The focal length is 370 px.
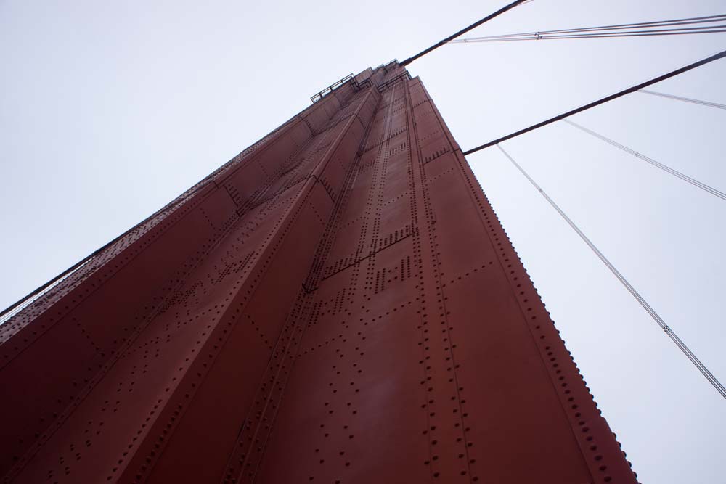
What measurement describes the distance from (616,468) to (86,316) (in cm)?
572

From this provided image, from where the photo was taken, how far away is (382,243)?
18.7 ft

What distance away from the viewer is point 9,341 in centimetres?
383

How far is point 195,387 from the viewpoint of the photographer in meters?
3.22

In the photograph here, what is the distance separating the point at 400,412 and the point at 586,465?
4.41 ft

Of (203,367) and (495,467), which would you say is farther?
(203,367)

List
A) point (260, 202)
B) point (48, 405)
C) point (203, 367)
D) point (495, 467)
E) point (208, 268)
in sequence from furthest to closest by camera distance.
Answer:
1. point (260, 202)
2. point (208, 268)
3. point (48, 405)
4. point (203, 367)
5. point (495, 467)

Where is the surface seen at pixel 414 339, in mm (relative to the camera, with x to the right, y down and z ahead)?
(504, 952, 3559)

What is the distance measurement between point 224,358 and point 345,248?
3.15 meters

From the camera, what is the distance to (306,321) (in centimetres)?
503

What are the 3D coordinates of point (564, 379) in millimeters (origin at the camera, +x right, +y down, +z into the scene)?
(1345, 916, 2447)

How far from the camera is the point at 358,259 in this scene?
5.77m

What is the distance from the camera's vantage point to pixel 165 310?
5.57 m

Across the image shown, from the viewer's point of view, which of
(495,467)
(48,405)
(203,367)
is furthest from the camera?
(48,405)

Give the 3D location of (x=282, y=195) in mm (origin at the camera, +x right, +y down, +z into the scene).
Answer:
(-1756, -1017, 8023)

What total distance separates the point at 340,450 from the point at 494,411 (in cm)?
130

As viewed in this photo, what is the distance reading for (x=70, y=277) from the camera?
6.49 m

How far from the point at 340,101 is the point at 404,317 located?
2258cm

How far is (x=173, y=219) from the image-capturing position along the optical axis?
6.83 metres

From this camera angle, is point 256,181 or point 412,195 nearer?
point 412,195

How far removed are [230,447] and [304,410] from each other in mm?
726

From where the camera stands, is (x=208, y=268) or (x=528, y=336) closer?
(x=528, y=336)

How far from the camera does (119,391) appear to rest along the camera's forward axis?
13.3 feet
